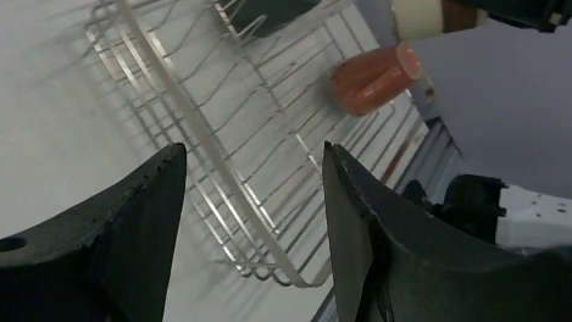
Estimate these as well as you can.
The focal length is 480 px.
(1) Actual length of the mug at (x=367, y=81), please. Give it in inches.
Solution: 4.6 inches
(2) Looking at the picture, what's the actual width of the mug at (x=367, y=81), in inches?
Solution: 2.9 inches
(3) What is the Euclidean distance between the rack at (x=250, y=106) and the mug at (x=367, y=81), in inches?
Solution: 6.2 inches
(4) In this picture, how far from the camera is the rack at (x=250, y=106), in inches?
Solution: 22.6 inches
